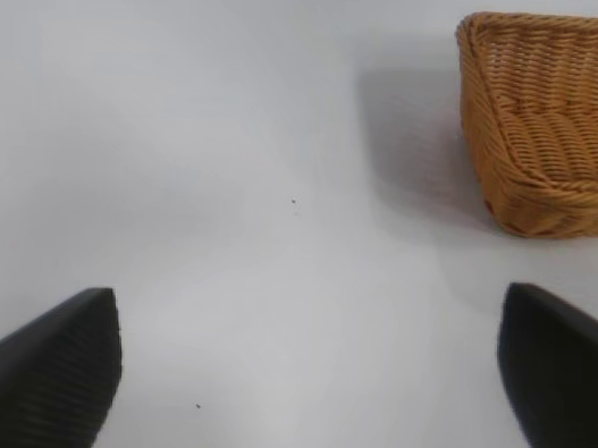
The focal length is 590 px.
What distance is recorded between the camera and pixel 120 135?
487 mm

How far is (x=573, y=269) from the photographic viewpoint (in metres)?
0.437

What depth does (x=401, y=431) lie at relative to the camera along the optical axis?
35.9 centimetres

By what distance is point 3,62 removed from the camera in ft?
1.738

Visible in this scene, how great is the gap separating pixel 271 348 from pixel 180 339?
59 mm

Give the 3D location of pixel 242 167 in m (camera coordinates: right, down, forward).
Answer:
(-0.046, -0.046, 0.476)

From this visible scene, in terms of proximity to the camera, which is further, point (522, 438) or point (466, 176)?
point (466, 176)

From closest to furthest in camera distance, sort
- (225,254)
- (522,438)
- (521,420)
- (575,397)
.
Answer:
(575,397), (521,420), (522,438), (225,254)

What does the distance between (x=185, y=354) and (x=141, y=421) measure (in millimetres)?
46

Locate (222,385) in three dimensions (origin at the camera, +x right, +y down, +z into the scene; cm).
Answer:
(-4.7, 9.9, 36.8)

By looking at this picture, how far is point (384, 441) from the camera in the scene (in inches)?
13.94

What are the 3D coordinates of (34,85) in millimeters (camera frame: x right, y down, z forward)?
(-229, -120, 515)

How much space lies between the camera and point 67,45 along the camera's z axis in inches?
21.64

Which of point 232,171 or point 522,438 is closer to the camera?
point 522,438

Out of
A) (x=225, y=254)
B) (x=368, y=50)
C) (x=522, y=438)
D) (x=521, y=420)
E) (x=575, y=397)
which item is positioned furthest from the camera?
(x=368, y=50)

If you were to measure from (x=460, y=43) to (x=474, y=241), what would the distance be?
15.8 cm

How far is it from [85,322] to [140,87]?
0.451 meters

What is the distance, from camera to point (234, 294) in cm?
40.6

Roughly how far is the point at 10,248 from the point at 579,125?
18.41 inches

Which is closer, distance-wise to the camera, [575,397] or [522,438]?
[575,397]

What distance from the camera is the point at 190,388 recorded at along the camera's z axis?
365 millimetres

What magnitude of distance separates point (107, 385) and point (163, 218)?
0.330 m

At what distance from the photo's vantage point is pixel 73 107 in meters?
0.503
